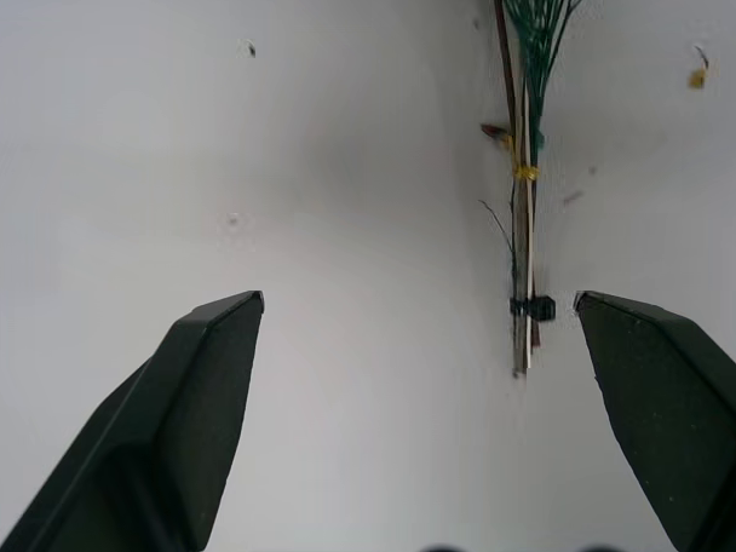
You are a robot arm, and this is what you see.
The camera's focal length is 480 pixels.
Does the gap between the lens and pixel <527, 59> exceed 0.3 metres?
nope
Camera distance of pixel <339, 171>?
17.9 centimetres
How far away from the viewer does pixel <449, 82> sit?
17.2 centimetres
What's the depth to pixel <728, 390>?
6.4 centimetres
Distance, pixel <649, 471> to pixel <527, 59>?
13.1 centimetres
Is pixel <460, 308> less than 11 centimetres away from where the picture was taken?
nope
